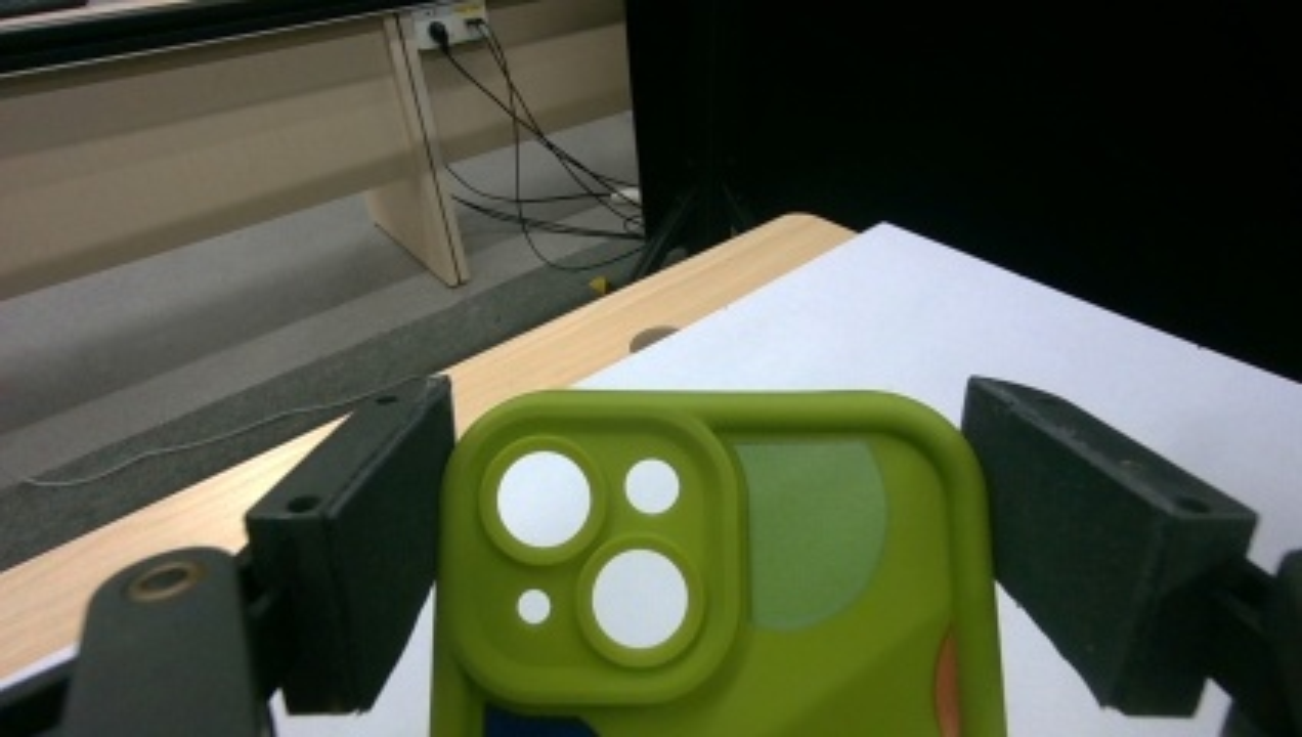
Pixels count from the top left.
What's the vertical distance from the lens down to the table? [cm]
27.0
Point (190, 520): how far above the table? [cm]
0.0
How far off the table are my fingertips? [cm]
19.8
